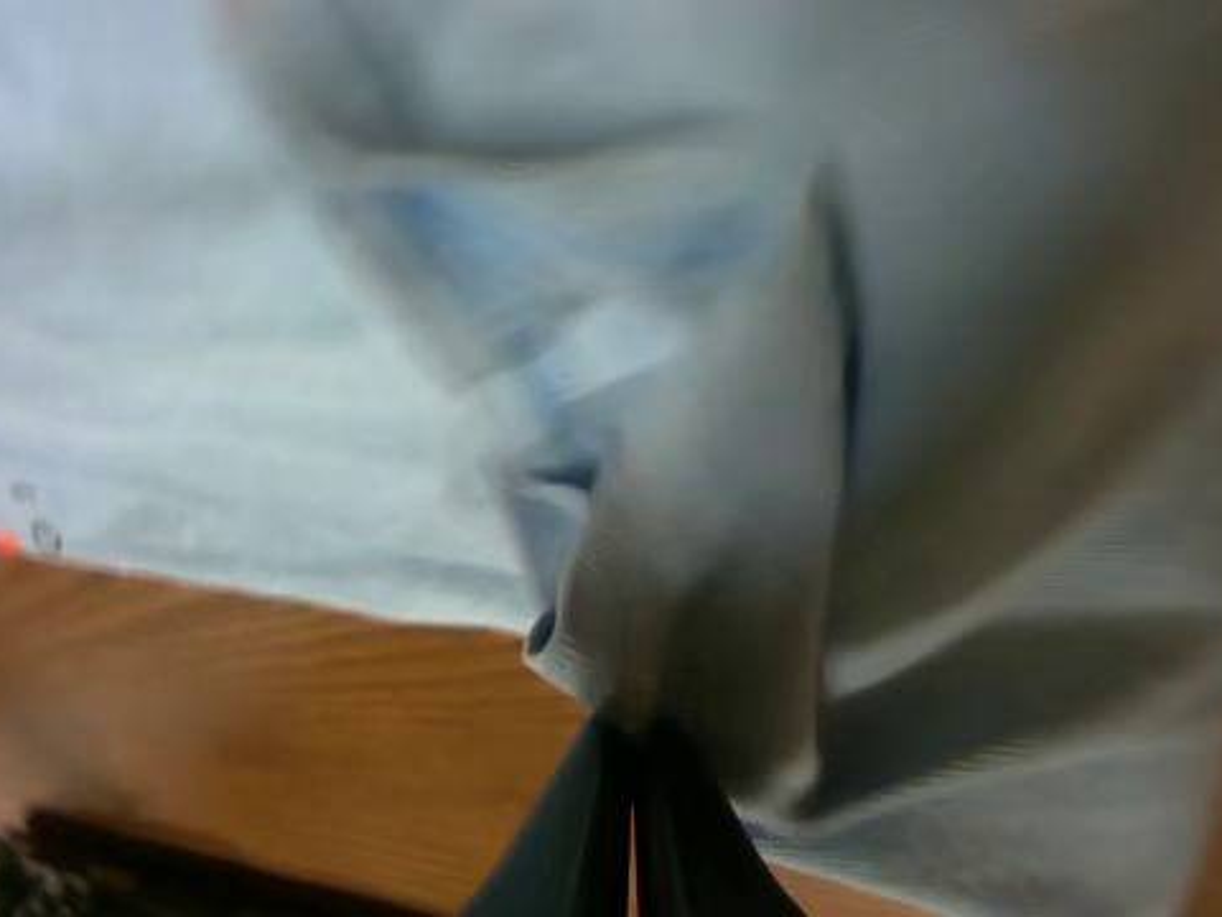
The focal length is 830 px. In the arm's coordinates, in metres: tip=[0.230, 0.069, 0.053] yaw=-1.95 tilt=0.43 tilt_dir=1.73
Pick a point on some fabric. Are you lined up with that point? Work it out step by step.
Fabric: pixel (719, 332)
Where the gripper would land: (756, 478)
Offset right in the image: about -0.010 m
Offset up in the image: about 0.023 m
Image right, in the arm's axes = (cos(yaw), sin(yaw)) = (cos(-1.95), sin(-1.95)) = (-0.370, -0.929)
Image up, in the arm's axes = (-sin(yaw), cos(yaw)) = (0.929, -0.370)
Move = offset right * image right + offset up * image up = -0.010 * (-0.370, -0.929) + 0.023 * (0.929, -0.370) = (0.025, 0.001) m
Goal = tip + move = (0.230, 0.069) + (0.025, 0.001) = (0.255, 0.070) m
Length of the move = sqrt(0.025^2 + 0.001^2) = 0.025 m
Lined up (within 0.02 m)? 0.025 >= 0.02, so no
